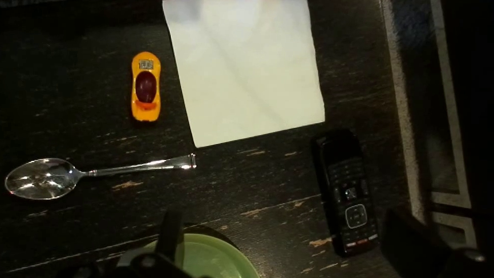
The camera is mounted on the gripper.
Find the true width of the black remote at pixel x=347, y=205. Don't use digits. six centimetres
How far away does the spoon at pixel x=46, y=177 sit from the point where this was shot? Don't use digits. thirty-nine centimetres
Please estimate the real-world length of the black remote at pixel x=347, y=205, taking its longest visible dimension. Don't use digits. fifteen centimetres
